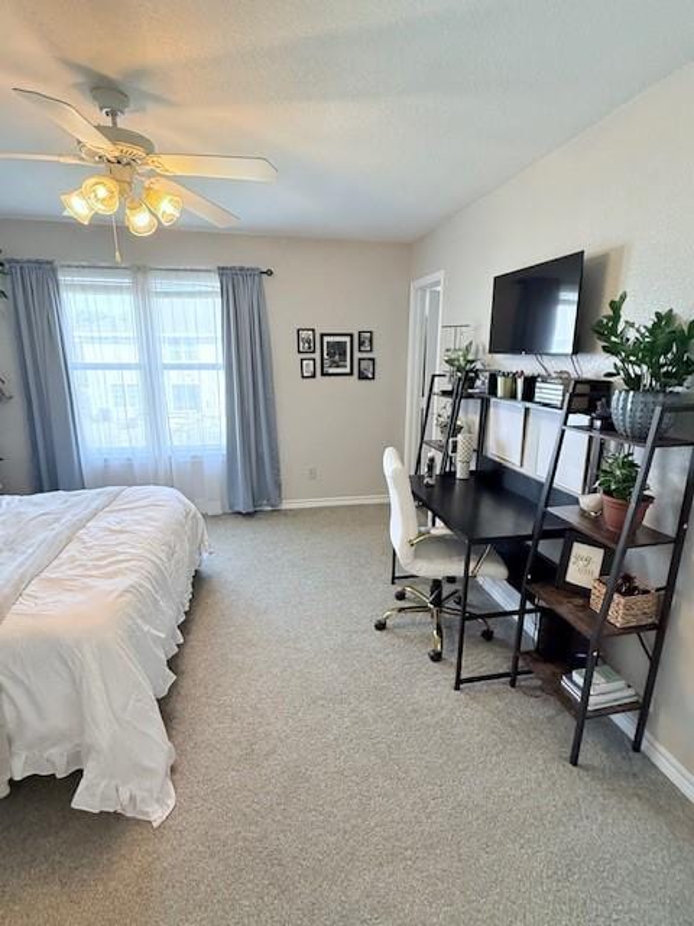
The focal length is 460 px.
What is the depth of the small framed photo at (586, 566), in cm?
197.0
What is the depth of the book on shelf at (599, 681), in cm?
185.5
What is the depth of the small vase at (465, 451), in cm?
301.0
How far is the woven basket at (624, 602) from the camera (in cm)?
168.7
